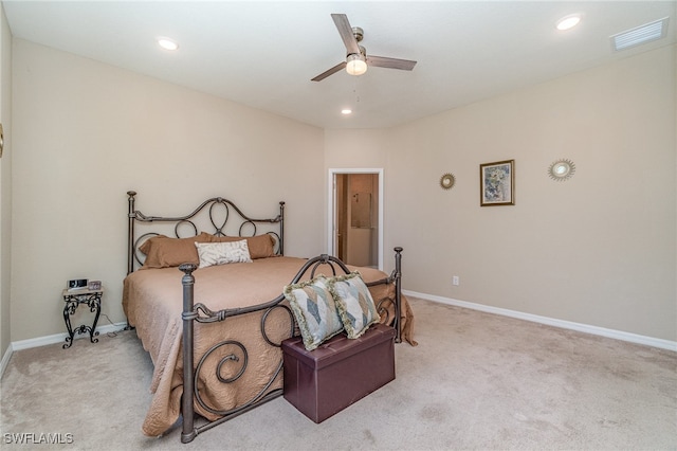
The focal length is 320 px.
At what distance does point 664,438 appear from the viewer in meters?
1.68

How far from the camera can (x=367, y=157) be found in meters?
5.26

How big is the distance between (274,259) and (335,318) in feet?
6.54

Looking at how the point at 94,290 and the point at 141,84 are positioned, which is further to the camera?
the point at 141,84

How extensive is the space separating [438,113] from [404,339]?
3.18 m

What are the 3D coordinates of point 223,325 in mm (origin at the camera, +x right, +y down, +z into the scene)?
(-647, 564, 1788)

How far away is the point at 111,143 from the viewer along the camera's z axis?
3.19m

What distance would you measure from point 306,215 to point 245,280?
2668mm

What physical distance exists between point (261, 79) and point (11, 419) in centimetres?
335

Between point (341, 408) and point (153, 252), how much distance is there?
2.46 metres

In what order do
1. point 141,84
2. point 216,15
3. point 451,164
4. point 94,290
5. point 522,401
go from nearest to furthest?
point 522,401 → point 216,15 → point 94,290 → point 141,84 → point 451,164

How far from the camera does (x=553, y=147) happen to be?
348 cm

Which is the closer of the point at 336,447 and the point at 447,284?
the point at 336,447

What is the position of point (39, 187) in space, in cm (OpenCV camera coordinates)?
(-267, -34, 283)

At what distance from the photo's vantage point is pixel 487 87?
3.66 meters

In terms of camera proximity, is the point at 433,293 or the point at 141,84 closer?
the point at 141,84

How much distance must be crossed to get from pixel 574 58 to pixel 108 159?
4652 millimetres

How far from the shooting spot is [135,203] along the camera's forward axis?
3.36 metres

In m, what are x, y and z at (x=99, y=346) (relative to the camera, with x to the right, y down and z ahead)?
(-2.13, 1.08, 2.83)

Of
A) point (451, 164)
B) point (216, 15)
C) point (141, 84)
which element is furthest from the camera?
point (451, 164)

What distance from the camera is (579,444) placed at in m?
1.64

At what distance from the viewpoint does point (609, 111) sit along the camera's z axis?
3131 millimetres

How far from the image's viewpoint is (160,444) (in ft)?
5.30
